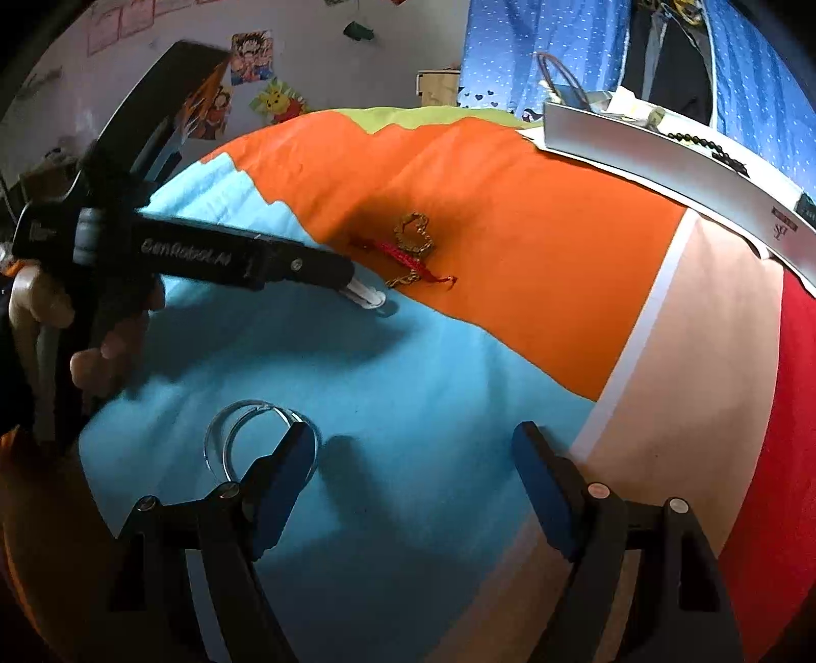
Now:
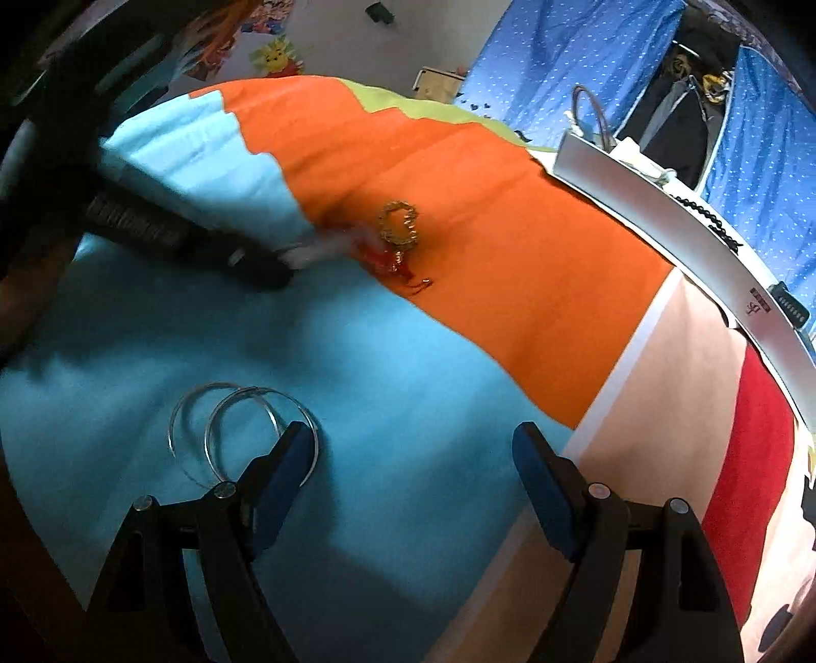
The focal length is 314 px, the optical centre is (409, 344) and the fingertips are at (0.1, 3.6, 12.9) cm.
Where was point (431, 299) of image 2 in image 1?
[449, 298]
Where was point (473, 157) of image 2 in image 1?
[470, 151]
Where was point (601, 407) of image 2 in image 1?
[621, 374]
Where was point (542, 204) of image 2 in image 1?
[542, 180]
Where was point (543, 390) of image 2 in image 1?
[559, 366]
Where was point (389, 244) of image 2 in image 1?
[408, 254]
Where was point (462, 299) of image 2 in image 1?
[478, 291]
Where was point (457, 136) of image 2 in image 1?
[453, 136]
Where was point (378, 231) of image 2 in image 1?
[396, 245]
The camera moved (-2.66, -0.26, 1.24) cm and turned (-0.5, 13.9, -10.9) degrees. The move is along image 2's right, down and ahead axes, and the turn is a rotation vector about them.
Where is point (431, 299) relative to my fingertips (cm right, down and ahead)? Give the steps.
Match in image 1: (449, 298)
Lens distortion: small
With the camera's turn undone = (449, 298) rotated by (0.5, -13.9, 10.9) degrees = (381, 297)
Parallax in x = 381 - 431 = -50 px
Pixels from centre = 381 - 409 = -28 px
Depth = (focal length · move right - pixels from centre · move ahead) / parallax = (314 · (-2.66) - (-28) · 1.24) / (-50) = (-835.24 - (-34.72)) / (-50) = -800.52 / (-50) = 16.0 cm
Right of the camera = (x - centre x) · depth / focal length = (431 - 409) · 16.0 / 314 = 1.1 cm
Down from the camera = (y - centre y) · depth / focal length = (299 - 344) · 16.0 / 314 = -2.3 cm
From the fingertips = (right, down, depth) - fingertips = (1.1, -2.3, 16.0) - (0.1, 3.6, 12.9) = (1.0, -5.9, 3.1) cm
If I closed now, would that point be between the fingertips? no
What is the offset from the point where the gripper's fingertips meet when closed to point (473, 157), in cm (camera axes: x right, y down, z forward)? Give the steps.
Match in image 1: (470, 151)
Lens distortion: too large to triangulate
Depth by eye ≈ 21.6 cm
Right of the camera ≈ 5.1 cm
Down from the camera ≈ -15.0 cm
From the fingertips = (right, down, depth) - fingertips = (5.1, -15.0, 21.6) - (0.1, 3.6, 12.9) = (5.0, -18.6, 8.7) cm
If I closed now, would that point be between the fingertips? no
